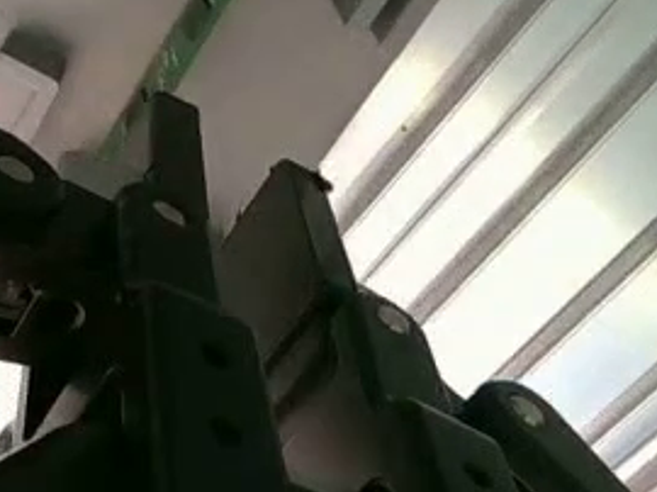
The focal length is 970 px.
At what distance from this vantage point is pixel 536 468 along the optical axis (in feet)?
0.396

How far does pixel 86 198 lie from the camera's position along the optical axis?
0.120 metres

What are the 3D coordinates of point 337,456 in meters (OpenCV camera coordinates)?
(0.001, 0.024, 0.112)

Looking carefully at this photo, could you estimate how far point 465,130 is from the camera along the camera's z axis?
0.276m

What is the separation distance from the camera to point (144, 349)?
0.295ft

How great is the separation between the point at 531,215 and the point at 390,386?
18.6 cm

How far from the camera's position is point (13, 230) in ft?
0.354

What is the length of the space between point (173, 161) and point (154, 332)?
0.048 meters

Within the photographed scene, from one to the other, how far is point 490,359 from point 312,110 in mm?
108

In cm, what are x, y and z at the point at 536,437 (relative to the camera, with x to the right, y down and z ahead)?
(2.5, 2.3, 12.3)

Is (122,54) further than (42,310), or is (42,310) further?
(122,54)

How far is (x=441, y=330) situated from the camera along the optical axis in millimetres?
310

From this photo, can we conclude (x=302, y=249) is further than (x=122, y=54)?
No

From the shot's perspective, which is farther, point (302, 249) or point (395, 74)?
point (395, 74)

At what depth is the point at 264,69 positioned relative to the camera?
0.251 metres

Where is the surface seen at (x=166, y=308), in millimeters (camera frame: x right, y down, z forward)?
(-16, 6, 95)

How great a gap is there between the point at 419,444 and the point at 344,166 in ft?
0.600

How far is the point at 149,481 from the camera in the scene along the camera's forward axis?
7.6 cm

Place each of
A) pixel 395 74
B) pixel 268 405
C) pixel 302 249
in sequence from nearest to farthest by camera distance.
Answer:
pixel 268 405 < pixel 302 249 < pixel 395 74

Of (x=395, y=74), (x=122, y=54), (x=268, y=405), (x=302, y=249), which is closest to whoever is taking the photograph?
(x=268, y=405)

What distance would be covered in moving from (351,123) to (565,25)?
0.060 meters

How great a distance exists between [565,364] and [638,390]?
0.028 m

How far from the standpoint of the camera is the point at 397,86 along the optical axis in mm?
266
